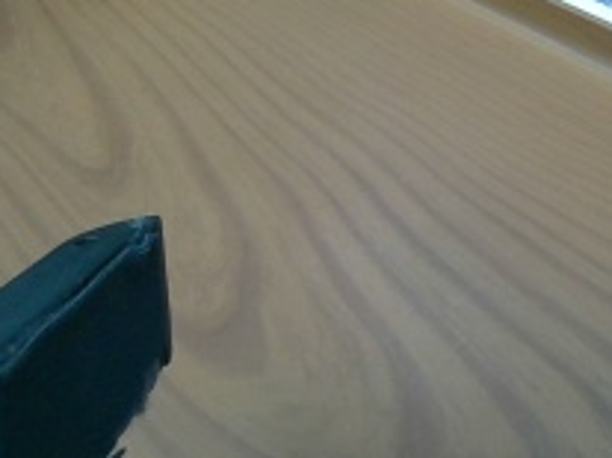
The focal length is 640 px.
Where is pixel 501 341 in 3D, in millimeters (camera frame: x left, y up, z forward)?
(-44, -25, 142)

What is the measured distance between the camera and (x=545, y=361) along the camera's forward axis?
13.6cm

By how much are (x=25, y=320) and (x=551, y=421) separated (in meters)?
0.104

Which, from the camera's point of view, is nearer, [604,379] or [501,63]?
[604,379]

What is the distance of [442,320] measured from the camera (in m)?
0.148

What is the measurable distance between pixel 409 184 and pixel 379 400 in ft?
0.206

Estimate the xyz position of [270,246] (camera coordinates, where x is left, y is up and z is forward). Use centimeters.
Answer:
(0.8, -0.4, 17.2)

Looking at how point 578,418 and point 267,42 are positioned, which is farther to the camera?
point 267,42

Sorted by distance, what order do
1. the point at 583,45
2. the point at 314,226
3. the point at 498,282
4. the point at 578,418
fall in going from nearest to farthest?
the point at 578,418 → the point at 498,282 → the point at 314,226 → the point at 583,45

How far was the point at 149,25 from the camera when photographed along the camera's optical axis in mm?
250

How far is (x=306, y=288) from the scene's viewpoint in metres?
0.162

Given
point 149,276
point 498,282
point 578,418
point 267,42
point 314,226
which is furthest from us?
point 267,42

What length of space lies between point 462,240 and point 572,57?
0.083 meters

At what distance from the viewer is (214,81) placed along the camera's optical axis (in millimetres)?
222

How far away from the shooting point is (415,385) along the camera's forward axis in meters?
0.140

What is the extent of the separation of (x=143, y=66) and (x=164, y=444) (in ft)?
0.456

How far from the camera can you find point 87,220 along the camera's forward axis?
191 mm

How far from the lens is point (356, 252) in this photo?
165 millimetres

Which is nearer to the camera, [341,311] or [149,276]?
[149,276]

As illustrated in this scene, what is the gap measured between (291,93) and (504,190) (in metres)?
0.079

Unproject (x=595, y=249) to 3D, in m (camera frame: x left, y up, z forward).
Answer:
(-0.072, -0.005, 0.151)

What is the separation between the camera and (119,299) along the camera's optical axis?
0.077 meters

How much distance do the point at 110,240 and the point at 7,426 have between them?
0.085ft
